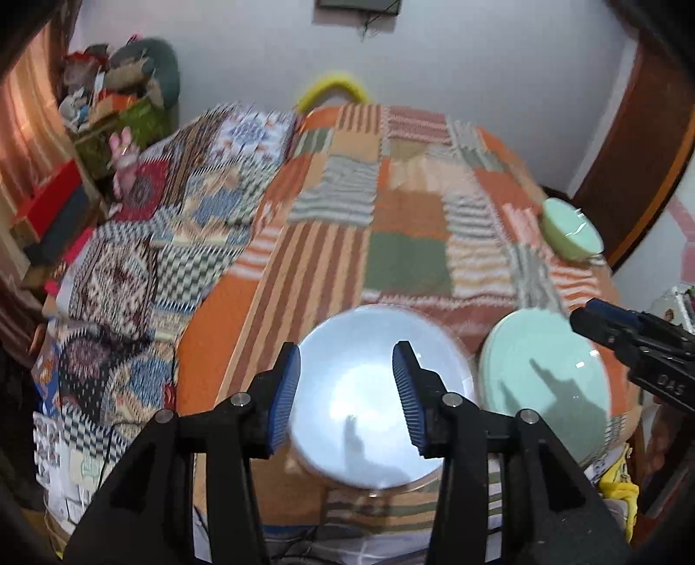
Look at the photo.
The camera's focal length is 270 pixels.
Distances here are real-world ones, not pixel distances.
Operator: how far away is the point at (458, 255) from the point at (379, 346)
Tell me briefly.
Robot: Looks like 194 mm.
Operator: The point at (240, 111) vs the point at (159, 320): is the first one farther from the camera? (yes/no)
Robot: yes
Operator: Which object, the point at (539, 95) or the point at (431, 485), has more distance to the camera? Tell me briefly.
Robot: The point at (539, 95), I'd say.
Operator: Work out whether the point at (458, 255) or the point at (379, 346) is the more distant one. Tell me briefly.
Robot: My answer is the point at (458, 255).
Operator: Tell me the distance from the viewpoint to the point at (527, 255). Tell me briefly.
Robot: It's roughly 322 mm from the lens.
